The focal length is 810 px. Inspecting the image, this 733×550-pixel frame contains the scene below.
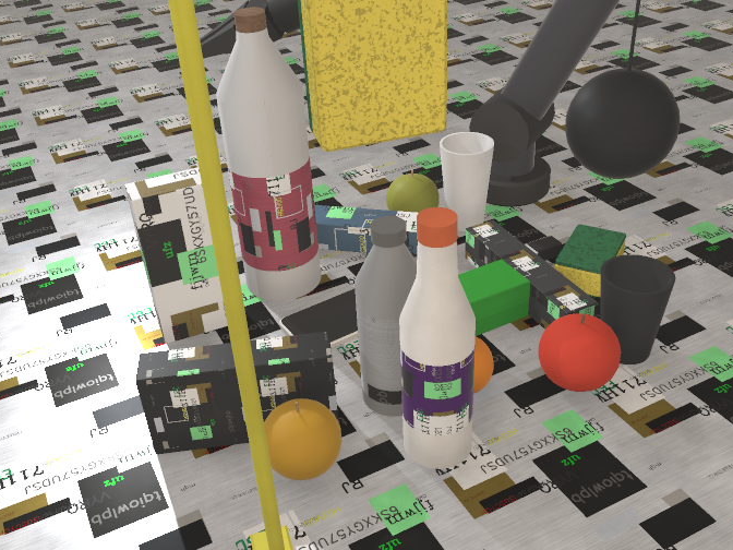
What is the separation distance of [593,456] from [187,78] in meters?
0.51

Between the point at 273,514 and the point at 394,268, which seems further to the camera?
the point at 394,268

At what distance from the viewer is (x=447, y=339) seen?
61.7 centimetres

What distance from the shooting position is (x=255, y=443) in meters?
0.47

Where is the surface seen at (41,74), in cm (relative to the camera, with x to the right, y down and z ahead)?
(-64.9, -40.0, 159.8)

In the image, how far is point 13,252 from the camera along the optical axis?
1030mm

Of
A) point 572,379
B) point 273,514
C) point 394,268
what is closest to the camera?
point 273,514

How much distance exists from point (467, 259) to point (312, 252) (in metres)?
0.19

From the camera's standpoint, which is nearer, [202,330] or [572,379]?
[572,379]

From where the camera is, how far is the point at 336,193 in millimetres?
1117

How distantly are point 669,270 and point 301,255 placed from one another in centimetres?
37.7

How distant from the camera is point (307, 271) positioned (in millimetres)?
906

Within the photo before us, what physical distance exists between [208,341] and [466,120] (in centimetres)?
63.4

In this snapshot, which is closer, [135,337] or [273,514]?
[273,514]

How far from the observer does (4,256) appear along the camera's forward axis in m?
1.02

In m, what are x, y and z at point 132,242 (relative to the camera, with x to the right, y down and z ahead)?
(-0.302, -0.042, 1.035)

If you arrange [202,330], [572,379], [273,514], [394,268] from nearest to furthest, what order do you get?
1. [273,514]
2. [394,268]
3. [572,379]
4. [202,330]

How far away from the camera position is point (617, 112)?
400mm

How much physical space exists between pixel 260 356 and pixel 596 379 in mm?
301

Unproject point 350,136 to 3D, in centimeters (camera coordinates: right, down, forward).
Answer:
(-0.7, -6.1, 35.8)

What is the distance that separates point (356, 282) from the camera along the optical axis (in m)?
0.70

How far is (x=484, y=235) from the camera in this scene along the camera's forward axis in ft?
3.04

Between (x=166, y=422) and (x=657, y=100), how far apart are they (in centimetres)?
48.8
